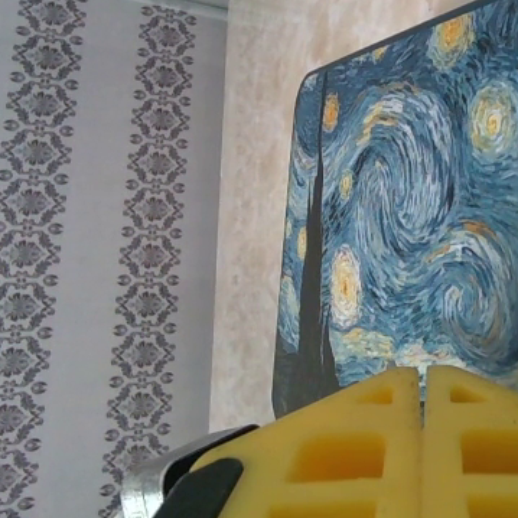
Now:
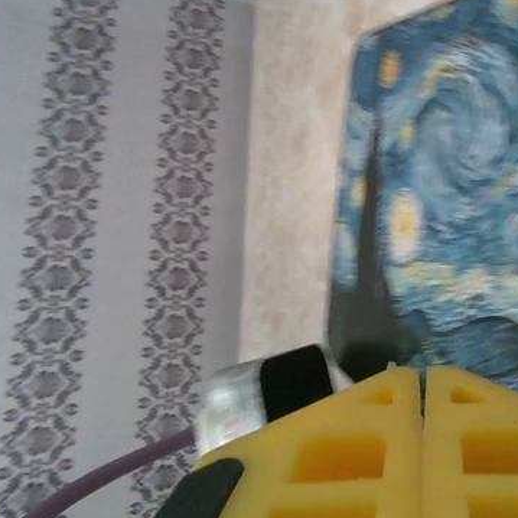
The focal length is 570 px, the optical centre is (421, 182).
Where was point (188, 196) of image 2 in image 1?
[158, 219]
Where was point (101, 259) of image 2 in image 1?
[66, 285]
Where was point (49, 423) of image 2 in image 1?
[9, 460]
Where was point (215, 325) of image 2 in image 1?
[188, 350]
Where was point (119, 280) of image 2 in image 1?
[85, 307]
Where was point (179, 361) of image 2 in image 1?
[149, 390]
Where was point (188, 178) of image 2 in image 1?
[158, 199]
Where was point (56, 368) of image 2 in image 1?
[18, 401]
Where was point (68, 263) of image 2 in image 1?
[31, 291]
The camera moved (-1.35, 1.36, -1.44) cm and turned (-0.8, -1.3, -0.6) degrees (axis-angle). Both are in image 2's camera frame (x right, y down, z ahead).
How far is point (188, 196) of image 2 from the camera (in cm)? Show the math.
Match in image 1: (158, 219)
Lens distortion: small
Without the rotation = (158, 219) rotated by (0.8, 1.3, 0.6) degrees = (173, 208)
Parallax in x = 173 − 188 = -15 px
Pixels from centre = 173 − 421 = -248 px
Depth = (focal length × move right − pixels from centre × move ahead) ÷ parallax = (570 × (-1.35) − (-248) × (-1.44)) ÷ (-15) = (-769.5 − 357.12) ÷ (-15) = -1126.62 ÷ (-15) = 75.1 cm
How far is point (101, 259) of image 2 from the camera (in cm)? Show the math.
Match in image 1: (66, 285)
Lens distortion: too large to triangulate
Estimated depth ≈ 68.1 cm
